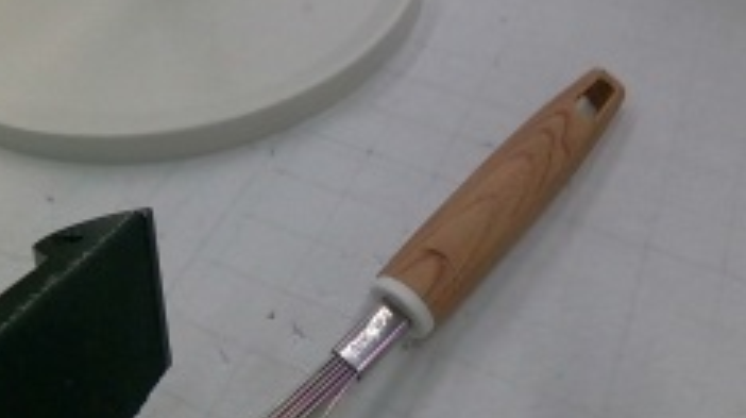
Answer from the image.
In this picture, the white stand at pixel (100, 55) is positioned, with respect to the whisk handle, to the left.
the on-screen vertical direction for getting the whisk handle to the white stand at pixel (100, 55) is up
